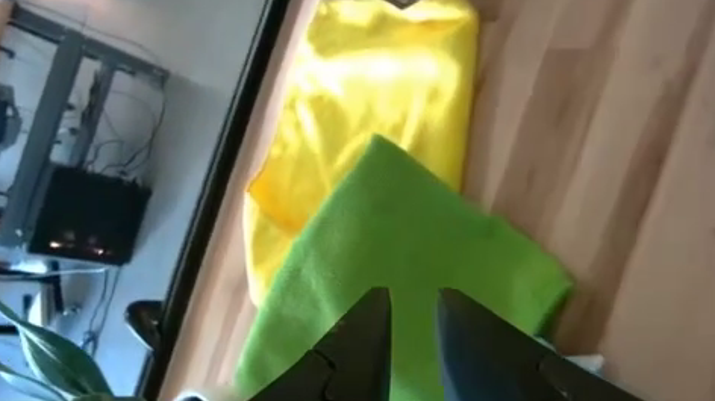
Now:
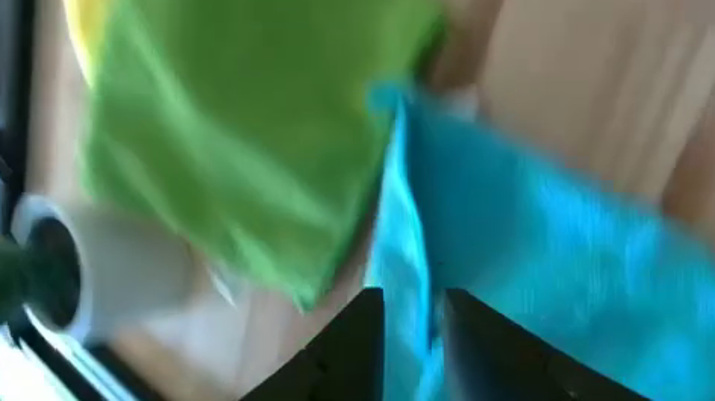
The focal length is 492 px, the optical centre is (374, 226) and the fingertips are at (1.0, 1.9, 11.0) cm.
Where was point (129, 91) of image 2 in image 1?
[294, 314]
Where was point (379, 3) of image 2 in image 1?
[512, 265]
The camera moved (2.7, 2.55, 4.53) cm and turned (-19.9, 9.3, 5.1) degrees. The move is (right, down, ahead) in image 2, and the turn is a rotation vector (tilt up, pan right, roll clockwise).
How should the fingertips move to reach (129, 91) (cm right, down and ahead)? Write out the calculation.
Match in image 1: (294, 314)
Lens distortion: small
With the camera's turn undone = (294, 314) rotated by (19.9, -9.3, -5.1) degrees = (210, 152)
Parallax in x = 210 − 129 = 81 px
Pixels from centre = 210 − 374 = -164 px
Depth = (focal length × move right − pixels from centre × move ahead) / parallax = (492 × 2.7 − (-164) × 4.53) / 81 = (1328.4 − (-742.92)) / 81 = 2071.32 / 81 = 25.6 cm
Right of the camera ≈ -12.9 cm
Down from the camera ≈ -7.1 cm
From the fingertips = (right, down, depth) − fingertips = (-12.9, -7.1, 25.6) − (1.0, 1.9, 11.0) = (-13.9, -9.0, 14.6) cm
Between the fingers? no
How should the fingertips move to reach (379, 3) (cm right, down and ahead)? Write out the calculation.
Match in image 1: (512, 265)
Lens distortion: small
With the camera's turn undone = (512, 265) rotated by (19.9, -9.3, -5.1) degrees = (427, 83)
Parallax in y = 83 − 3 = 80 px
Pixels from centre = 83 − 226 = -143 px
Depth = (focal length × move down − pixels from centre × move ahead) / parallax = (492 × 2.55 − (-143) × 4.53) / 80 = (1254.6 − (-647.79)) / 80 = 1902.39 / 80 = 23.8 cm
Right of the camera = (x − centre x) × depth / focal length = (379 − 374) × 23.8 / 492 = 0.2 cm
Down from the camera = (y − centre y) × depth / focal length = (3 − 226) × 23.8 / 492 = -10.8 cm
From the fingertips = (right, down, depth) − fingertips = (0.2, -10.8, 23.8) − (1.0, 1.9, 11.0) = (-0.8, -12.7, 12.8) cm
Between the fingers? no
